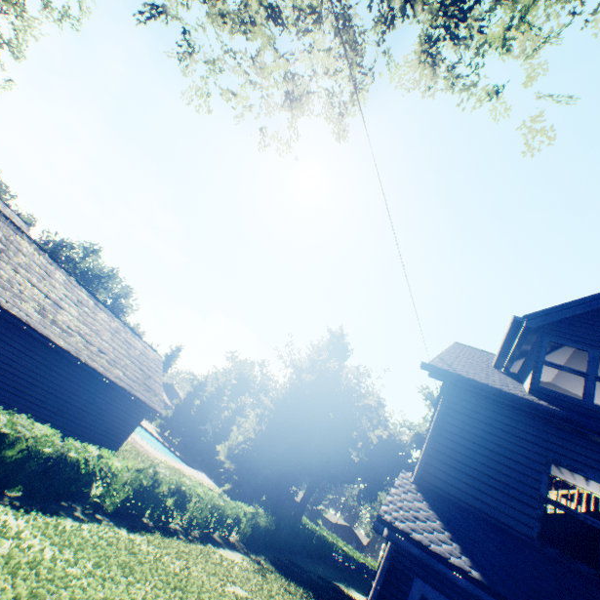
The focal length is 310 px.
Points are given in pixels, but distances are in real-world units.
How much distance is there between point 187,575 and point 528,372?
11.4 metres

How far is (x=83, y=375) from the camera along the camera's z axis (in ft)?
39.6

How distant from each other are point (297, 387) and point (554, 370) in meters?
29.2

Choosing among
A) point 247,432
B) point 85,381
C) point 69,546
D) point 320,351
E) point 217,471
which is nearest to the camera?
point 69,546

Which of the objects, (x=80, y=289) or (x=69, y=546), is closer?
(x=69, y=546)

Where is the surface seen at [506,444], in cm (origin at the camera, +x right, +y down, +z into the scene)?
(423, 297, 637)

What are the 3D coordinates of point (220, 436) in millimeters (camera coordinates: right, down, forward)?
(-12623, 21615, 48954)

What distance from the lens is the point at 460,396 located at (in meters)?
7.19

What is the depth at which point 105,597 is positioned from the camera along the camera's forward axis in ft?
19.6

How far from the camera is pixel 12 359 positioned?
10.1m

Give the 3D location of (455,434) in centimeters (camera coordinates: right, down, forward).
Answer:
(335, 292, 672)

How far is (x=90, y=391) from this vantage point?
40.9 ft

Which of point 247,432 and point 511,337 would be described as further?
point 247,432

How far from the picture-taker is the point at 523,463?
6.10 m

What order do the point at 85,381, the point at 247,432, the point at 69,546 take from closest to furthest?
the point at 69,546, the point at 85,381, the point at 247,432

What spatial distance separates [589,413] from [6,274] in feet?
53.0

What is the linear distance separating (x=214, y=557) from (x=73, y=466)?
7.31 m

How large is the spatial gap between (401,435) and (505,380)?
52.7m

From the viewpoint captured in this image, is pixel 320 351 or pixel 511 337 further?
pixel 320 351

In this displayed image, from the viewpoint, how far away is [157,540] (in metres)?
10.8

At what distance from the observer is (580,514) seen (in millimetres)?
5438

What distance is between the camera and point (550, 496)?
9332 millimetres

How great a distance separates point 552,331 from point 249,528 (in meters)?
20.5
